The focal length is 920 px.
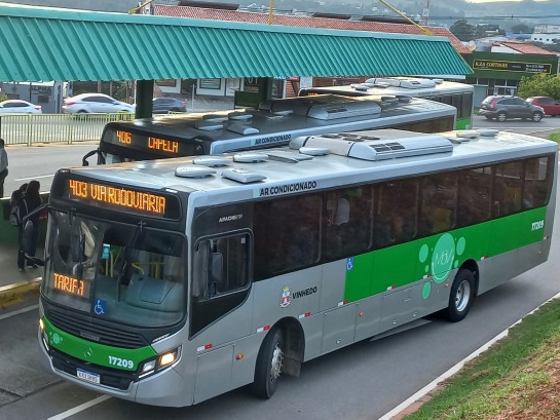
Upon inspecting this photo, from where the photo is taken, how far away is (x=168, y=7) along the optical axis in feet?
214

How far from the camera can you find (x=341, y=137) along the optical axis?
1467 centimetres

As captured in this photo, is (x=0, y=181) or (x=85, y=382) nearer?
(x=85, y=382)

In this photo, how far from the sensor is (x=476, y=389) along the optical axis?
11.2m

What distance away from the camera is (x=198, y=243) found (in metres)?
10.2

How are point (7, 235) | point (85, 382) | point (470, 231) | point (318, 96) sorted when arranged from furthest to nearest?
point (318, 96) > point (7, 235) > point (470, 231) > point (85, 382)

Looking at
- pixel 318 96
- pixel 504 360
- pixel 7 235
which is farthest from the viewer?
pixel 318 96

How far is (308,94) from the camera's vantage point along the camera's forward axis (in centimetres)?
2556

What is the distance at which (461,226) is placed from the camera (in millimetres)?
15638

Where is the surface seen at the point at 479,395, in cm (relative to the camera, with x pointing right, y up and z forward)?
(229, -214, 1060)

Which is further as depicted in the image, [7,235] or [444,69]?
[444,69]

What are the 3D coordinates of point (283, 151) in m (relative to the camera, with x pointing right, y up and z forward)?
(0.05, 0.86, 13.66)

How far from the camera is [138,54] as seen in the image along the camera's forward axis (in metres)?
16.3

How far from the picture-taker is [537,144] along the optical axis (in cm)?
1778

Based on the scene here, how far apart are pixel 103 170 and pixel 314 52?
1122 cm

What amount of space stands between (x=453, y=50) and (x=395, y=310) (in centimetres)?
1507

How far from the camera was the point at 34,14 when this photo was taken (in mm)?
14491

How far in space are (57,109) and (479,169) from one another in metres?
40.0

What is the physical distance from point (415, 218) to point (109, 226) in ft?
18.6

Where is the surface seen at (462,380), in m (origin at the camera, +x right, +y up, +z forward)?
(2.44, -2.28, 12.31)

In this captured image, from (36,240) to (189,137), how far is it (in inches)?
144

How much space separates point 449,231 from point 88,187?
6.92 meters
